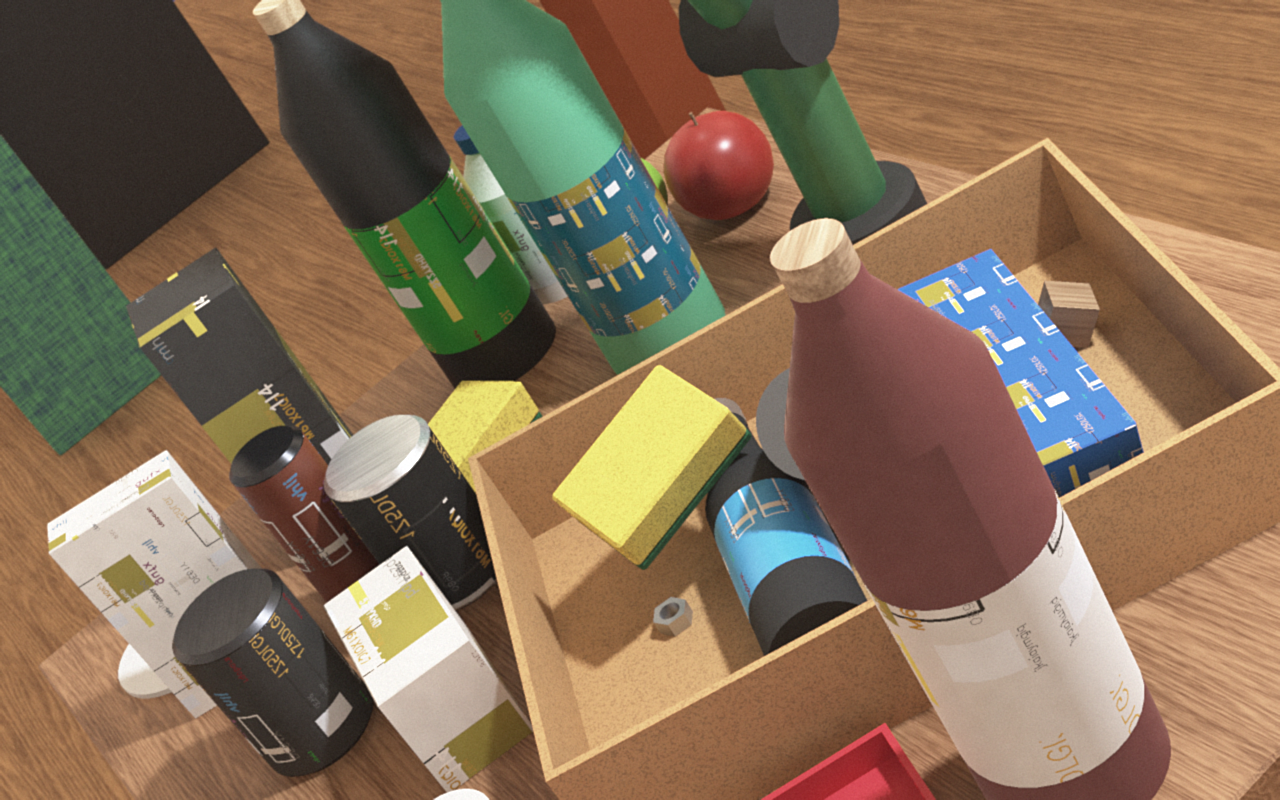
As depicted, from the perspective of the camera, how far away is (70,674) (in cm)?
135.0

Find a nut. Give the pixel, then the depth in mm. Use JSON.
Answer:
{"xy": [673, 616], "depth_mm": 1071}

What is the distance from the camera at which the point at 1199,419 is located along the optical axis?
1011mm

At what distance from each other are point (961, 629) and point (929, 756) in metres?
0.172

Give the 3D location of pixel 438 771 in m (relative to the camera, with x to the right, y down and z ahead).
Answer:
(-0.111, 0.205, 1.057)

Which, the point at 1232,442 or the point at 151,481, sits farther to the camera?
the point at 151,481

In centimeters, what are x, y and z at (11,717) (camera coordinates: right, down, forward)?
(-96.5, 48.7, 294.1)

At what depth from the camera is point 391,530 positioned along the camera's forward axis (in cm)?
115.0

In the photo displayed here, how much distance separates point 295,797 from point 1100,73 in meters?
2.108

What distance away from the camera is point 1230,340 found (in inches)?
37.21

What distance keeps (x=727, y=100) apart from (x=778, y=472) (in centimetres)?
241.3

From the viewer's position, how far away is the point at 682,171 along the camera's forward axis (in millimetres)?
1366

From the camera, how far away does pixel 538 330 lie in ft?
4.511

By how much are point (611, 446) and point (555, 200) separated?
207 mm

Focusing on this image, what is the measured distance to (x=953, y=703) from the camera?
0.811 meters

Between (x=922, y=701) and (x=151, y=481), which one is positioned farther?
(x=151, y=481)

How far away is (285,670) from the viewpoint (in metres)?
1.095

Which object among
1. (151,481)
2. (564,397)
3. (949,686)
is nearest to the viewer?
(949,686)
